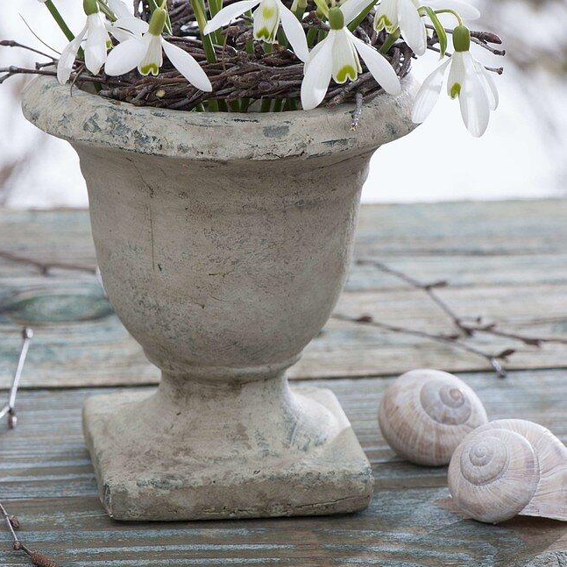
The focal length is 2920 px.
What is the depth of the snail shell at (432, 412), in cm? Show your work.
Endpoints: (463, 381), (395, 453)
Actual span: about 3.9 cm
Span in pixels = sqrt((463 - 395)^2 + (453 - 381)^2) = 99 px
Distance = focal length * actual span / span in pixels = 2920 * 3.9 / 99 = 115.0 cm
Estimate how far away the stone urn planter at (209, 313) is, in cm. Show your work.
Endpoints: (220, 112), (220, 520)
Actual span: about 15.3 cm
Span in pixels = 520 - 112 = 408 px
Distance = focal length * actual span / span in pixels = 2920 * 15.3 / 408 = 109.5 cm
